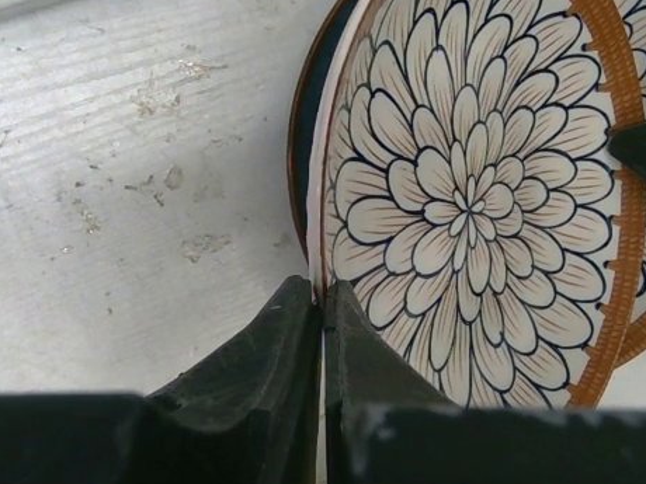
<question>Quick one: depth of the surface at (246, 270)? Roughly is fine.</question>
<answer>About 0.27m.</answer>
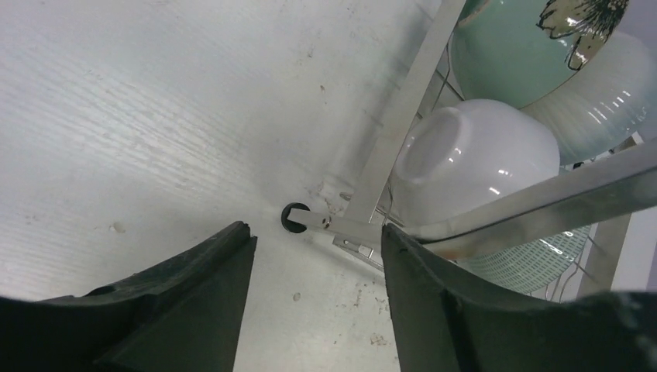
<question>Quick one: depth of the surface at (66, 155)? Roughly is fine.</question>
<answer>About 0.19m.</answer>
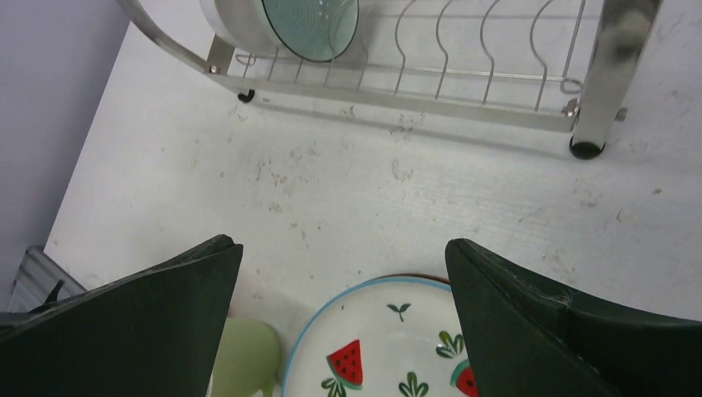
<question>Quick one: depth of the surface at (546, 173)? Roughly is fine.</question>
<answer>About 0.29m.</answer>
